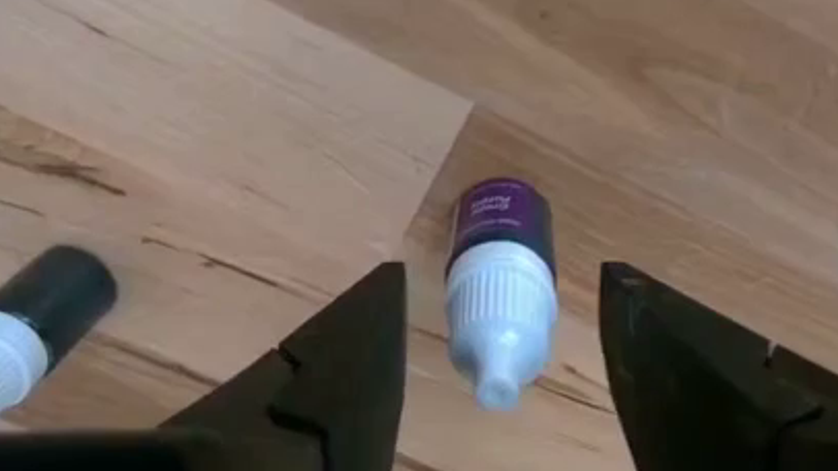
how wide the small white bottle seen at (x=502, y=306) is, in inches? Around 0.6 inches, I'd say.
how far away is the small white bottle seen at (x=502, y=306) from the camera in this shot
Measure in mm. Roughly 97 millimetres from the viewpoint.
